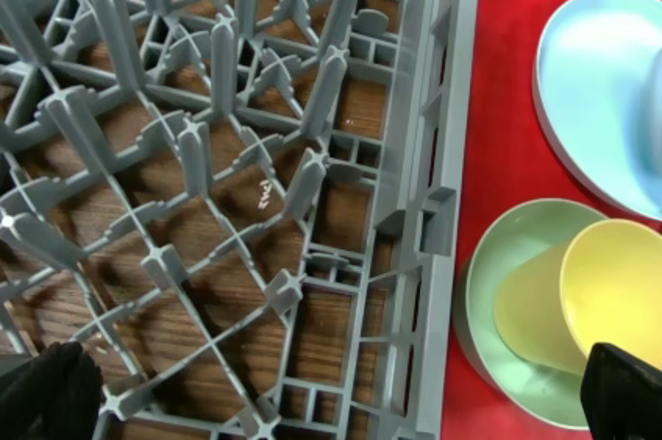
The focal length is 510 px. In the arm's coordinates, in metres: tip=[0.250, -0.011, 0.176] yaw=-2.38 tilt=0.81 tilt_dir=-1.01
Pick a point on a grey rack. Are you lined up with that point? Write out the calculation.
Grey rack: at (2, 2)
Going straight down, the gripper lands at: (266, 365)
Offset right in the image ≈ -0.134 m
Offset up in the image ≈ 0.155 m
Image right, in the arm's axes = (cos(yaw), sin(yaw)) = (cos(-2.38), sin(-2.38)) = (-0.724, -0.690)
Image up, in the arm's axes = (-sin(yaw), cos(yaw)) = (0.690, -0.724)
Move = offset right × image right + offset up × image up = -0.134 × (-0.724, -0.690) + 0.155 × (0.690, -0.724) = (0.204, -0.020) m
New position = tip + move = (0.250, -0.011) + (0.204, -0.020) = (0.454, -0.031) m
Length of the move = √(0.204² + (-0.020)²) = 0.205 m
Lined up (within 0.02 m)? 0.205 ≥ 0.02, so no
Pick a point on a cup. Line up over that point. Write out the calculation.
Cup: at (606, 290)
Going straight down, the gripper lands at: (266, 365)
Offset right in the image ≈ 0.177 m
Offset up in the image ≈ 0.040 m
Image right, in the arm's axes = (cos(yaw), sin(yaw)) = (cos(-2.38), sin(-2.38)) = (-0.724, -0.690)
Image up, in the arm's axes = (-sin(yaw), cos(yaw)) = (0.690, -0.724)
Move = offset right × image right + offset up × image up = 0.177 × (-0.724, -0.690) + 0.040 × (0.690, -0.724) = (-0.101, -0.151) m
New position = tip + move = (0.250, -0.011) + (-0.101, -0.151) = (0.149, -0.162) m
Length of the move = √((-0.101)² + (-0.151)²) = 0.182 m
Lined up before the move (within 0.02 m)? 0.182 ≥ 0.02, so no
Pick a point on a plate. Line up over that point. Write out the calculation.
Plate: at (609, 30)
Going straight down, the gripper lands at: (266, 365)
Offset right in the image ≈ 0.249 m
Offset up in the image ≈ 0.247 m
Image right, in the arm's axes = (cos(yaw), sin(yaw)) = (cos(-2.38), sin(-2.38)) = (-0.724, -0.690)
Image up, in the arm's axes = (-sin(yaw), cos(yaw)) = (0.690, -0.724)
Move = offset right × image right + offset up × image up = 0.249 × (-0.724, -0.690) + 0.247 × (0.690, -0.724) = (-0.010, -0.351) m
New position = tip + move = (0.250, -0.011) + (-0.010, -0.351) = (0.240, -0.362) m
Length of the move = √((-0.010)² + (-0.351)²) = 0.351 m
Lined up before the move (within 0.02 m)? 0.351 ≥ 0.02, so no
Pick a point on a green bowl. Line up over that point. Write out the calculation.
Green bowl: at (544, 222)
Going straight down, the gripper lands at: (266, 365)
Offset right in the image ≈ 0.156 m
Offset up in the image ≈ 0.082 m
Image right, in the arm's axes = (cos(yaw), sin(yaw)) = (cos(-2.38), sin(-2.38)) = (-0.724, -0.690)
Image up, in the arm's axes = (-sin(yaw), cos(yaw)) = (0.690, -0.724)
Move = offset right × image right + offset up × image up = 0.156 × (-0.724, -0.690) + 0.082 × (0.690, -0.724) = (-0.056, -0.167) m
New position = tip + move = (0.250, -0.011) + (-0.056, -0.167) = (0.194, -0.178) m
Length of the move = √((-0.056)² + (-0.167)²) = 0.176 m
Lined up before the move (within 0.02 m)? 0.176 ≥ 0.02, so no
